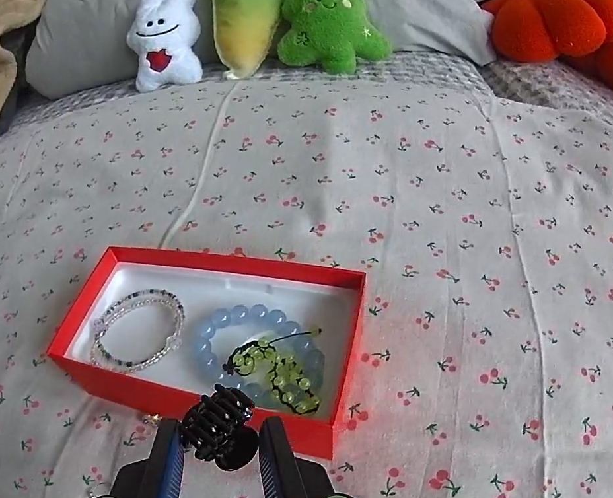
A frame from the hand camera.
**Question:** How far from the camera would you say point (368, 324) is, in cm? Format: JSON
**Answer:** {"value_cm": 26.6}

**Question:** How far from the camera would you say point (115, 174) is, in cm? Format: JSON
**Answer:** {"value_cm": 41.3}

**Question:** How far from the camera would you say point (460, 401) is, in cm? Format: JSON
**Answer:** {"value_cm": 22.2}

**Question:** How far from the camera would you say point (122, 332) is, in cm? Format: JSON
**Answer:** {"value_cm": 23.5}

